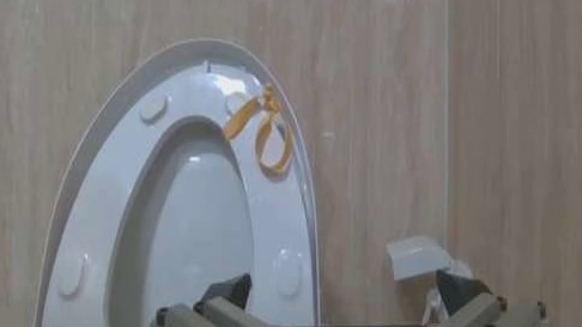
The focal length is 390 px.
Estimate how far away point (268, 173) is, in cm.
56.3
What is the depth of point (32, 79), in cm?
84.2
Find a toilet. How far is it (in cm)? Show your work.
Position in the image: (174, 207)
Edge pixels: (49, 233), (318, 270)
Span in pixels = √((318 - 49)² + (270 - 233)²) = 272 px
Actual span ≈ 38.7 cm
Distance = focal length · actual span / span in pixels = 390 · 38.7 / 272 = 55.5 cm
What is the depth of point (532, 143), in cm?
51.2
